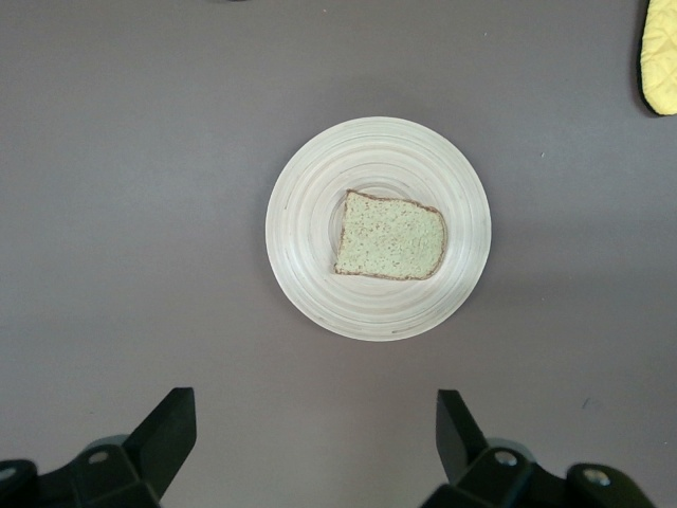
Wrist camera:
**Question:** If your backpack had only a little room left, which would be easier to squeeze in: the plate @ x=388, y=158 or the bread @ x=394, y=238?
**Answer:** The bread.

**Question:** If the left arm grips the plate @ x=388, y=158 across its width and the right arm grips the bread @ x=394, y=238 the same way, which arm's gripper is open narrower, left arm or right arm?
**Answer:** Right arm.

